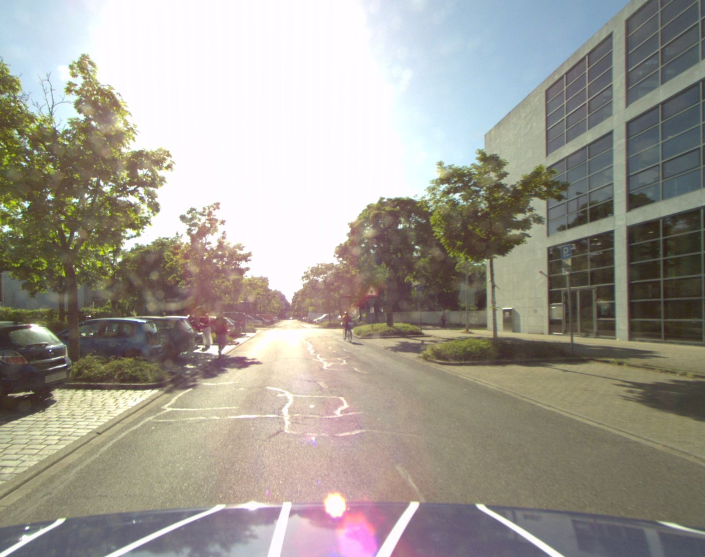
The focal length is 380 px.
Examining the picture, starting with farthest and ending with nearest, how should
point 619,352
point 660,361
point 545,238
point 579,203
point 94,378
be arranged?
point 579,203, point 545,238, point 619,352, point 660,361, point 94,378

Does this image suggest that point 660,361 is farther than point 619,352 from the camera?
No

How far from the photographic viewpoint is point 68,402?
20.5ft

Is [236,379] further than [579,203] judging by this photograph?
No

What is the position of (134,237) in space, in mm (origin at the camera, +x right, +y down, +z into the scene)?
(-5479, -1049, 8730)

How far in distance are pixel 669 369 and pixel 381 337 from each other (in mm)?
15060

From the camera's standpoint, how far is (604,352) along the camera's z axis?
1533 cm

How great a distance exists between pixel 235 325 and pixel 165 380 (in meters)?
17.1

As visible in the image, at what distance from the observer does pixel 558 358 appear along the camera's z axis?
12677 millimetres

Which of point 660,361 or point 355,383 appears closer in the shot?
point 355,383

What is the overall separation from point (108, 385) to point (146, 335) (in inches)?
96.1

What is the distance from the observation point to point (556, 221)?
2466 centimetres

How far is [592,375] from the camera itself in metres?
10.6

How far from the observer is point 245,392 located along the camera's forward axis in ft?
25.3

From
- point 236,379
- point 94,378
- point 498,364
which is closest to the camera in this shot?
point 94,378

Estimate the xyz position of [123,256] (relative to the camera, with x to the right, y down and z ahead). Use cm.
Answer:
(-2105, -213, 3167)

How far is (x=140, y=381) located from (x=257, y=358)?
6274 mm

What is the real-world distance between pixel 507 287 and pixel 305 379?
23068 millimetres

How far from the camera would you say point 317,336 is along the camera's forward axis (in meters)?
27.2

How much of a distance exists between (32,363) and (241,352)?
1080 centimetres

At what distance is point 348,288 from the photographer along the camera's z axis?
46.1m

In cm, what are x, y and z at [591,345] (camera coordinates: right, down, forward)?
(1026, 306, 1861)

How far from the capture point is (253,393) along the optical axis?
7627 mm
